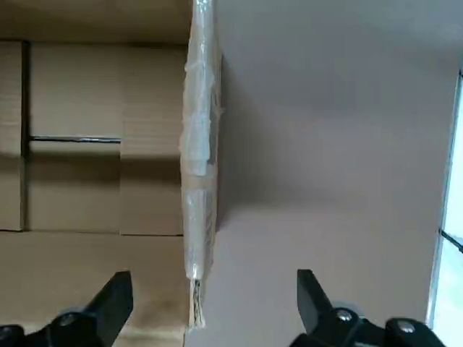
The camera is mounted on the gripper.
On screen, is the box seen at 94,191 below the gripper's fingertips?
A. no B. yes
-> A
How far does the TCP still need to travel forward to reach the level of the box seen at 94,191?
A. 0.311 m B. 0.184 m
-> B
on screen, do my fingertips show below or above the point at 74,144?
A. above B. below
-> B
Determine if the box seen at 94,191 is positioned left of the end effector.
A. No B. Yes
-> B
